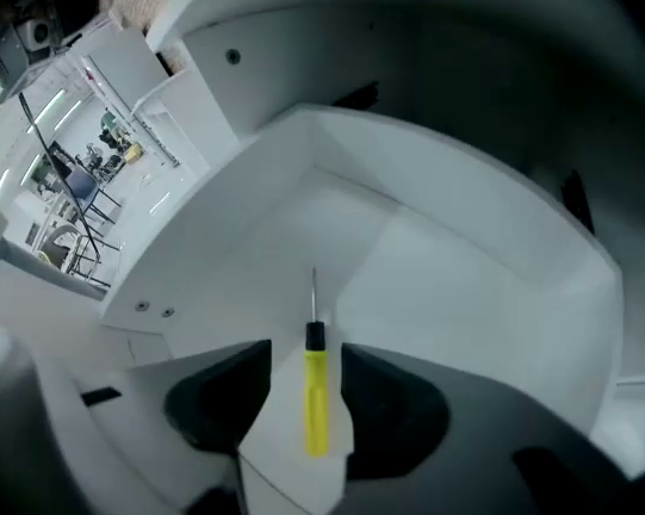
Query: what's the real distance the open white drawer at (473, 246) to point (371, 252)
Result: Approx. 4.0 inches.
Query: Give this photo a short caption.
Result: Gripper reaching for a tool in a white bin
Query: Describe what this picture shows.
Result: A wrist-mounted camera looks past two dark gripper fingers at a yellow and black screwdriver in a white, open drawer-like bin, with a bright room containing chairs in the background.
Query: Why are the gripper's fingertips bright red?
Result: They aren't red; they're black.
Query: Length of the straight line joining point (328, 97) and point (185, 279)?
Result: Approx. 10.3 inches.
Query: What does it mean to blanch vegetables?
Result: Boil them briefly, then cool them in ice water.
